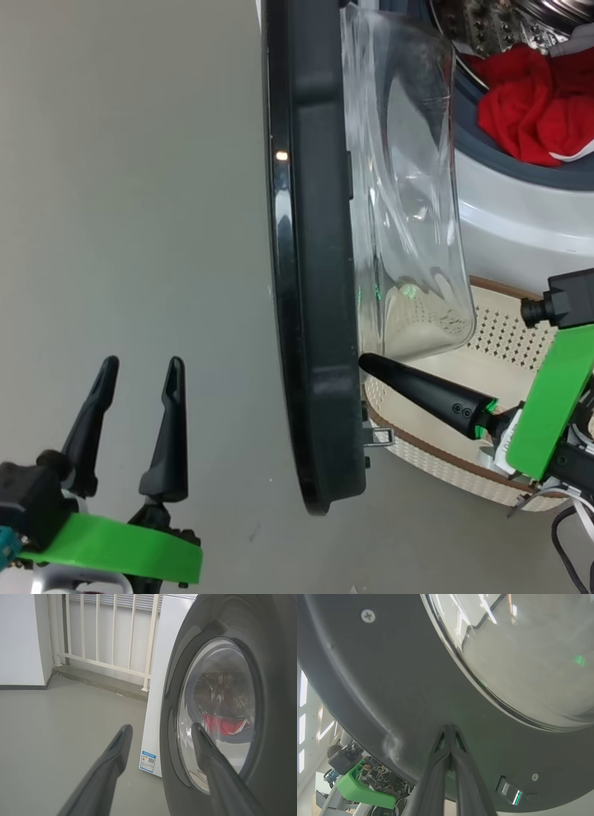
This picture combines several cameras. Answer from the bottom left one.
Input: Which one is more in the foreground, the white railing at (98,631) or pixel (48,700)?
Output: pixel (48,700)
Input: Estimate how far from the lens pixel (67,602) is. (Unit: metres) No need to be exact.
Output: ~1.6 metres
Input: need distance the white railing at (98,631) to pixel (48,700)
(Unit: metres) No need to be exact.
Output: ~0.8 metres
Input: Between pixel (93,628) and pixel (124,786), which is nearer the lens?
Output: pixel (124,786)
